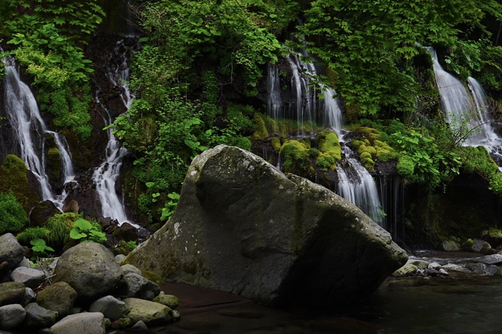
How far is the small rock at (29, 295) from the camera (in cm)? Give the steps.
Opposite edges: (29, 287), (23, 307)
Actual size: about 23.9 cm
Apparent size = sqrt((29 - 23)^2 + (307 - 287)^2) = 21 px
Focal length: about 480 px
Distance = focal length * actual size / apparent size = 480 * 23.9 / 21 = 546.3 cm
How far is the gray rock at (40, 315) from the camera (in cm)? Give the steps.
Opposite edges: (25, 316), (57, 316)
Actual size: about 34.9 cm
Apparent size = 57 - 25 = 32 px
Distance = focal length * actual size / apparent size = 480 * 34.9 / 32 = 523.5 cm
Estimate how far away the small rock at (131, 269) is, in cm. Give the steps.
Opposite edges: (120, 266), (142, 275)
Actual size: about 33.0 cm
Apparent size = sqrt((142 - 120)^2 + (275 - 266)^2) = 24 px
Distance = focal length * actual size / apparent size = 480 * 33.0 / 24 = 660.0 cm
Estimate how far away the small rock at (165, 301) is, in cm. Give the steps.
Opposite edges: (156, 296), (178, 305)
Actual size: about 32.2 cm
Apparent size = sqrt((178 - 156)^2 + (305 - 296)^2) = 24 px
Distance = focal length * actual size / apparent size = 480 * 32.2 / 24 = 644.0 cm
